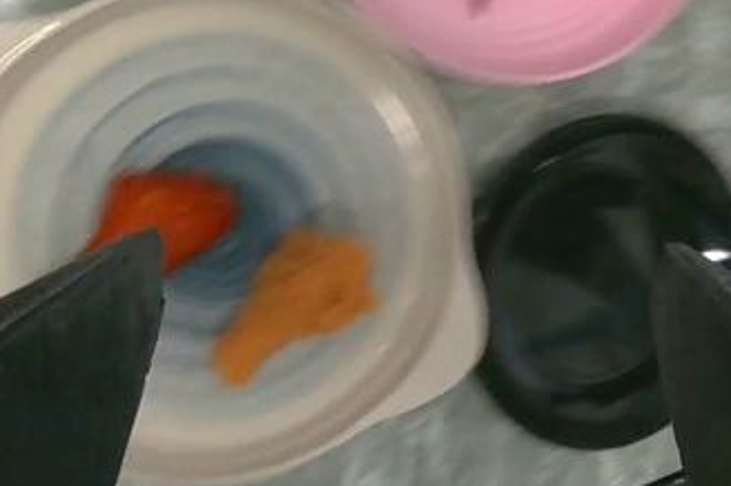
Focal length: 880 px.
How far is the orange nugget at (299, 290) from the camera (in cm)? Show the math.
True span ≈ 6.0 cm
Edges: (226, 332), (369, 250)
Apparent span = √((369 - 226)² + (332 - 250)²) = 165 px
Depth = focal length × true span / apparent span = 880 × 6.0 / 165 = 32.0 cm
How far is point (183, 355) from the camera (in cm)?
32.5
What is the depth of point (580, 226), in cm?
38.7
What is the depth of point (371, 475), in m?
0.368
